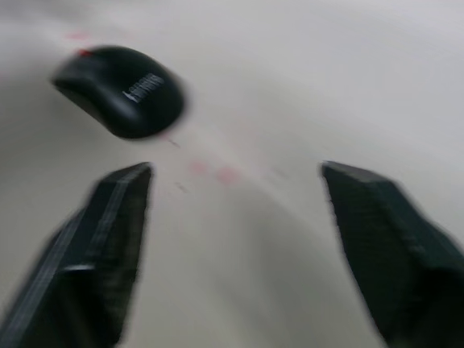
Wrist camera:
The range from the camera to the mouse at column 118, row 84 is 8 inches.
